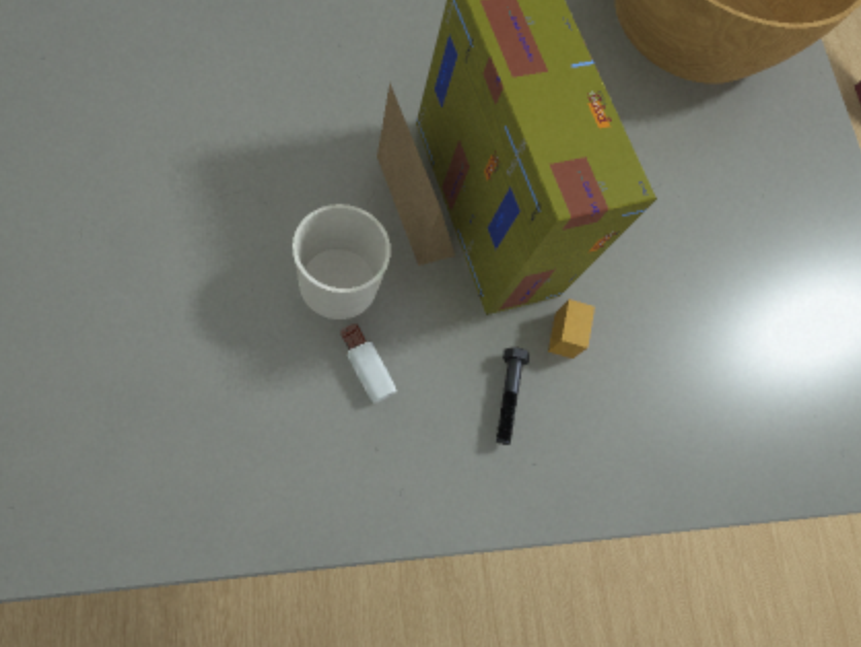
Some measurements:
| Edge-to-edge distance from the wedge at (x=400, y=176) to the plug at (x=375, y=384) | 6.5cm |
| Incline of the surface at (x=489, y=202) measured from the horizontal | 90° |
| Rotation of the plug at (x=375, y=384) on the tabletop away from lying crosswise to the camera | 61° |
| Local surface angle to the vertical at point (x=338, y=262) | 90° |
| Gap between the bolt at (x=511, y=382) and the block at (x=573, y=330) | 1.7cm |
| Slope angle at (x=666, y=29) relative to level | 74° |
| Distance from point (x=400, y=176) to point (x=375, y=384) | 14.1cm |
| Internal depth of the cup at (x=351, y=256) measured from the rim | 4.7cm |
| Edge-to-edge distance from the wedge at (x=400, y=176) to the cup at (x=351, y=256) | 2.8cm |
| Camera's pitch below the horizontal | 66° |
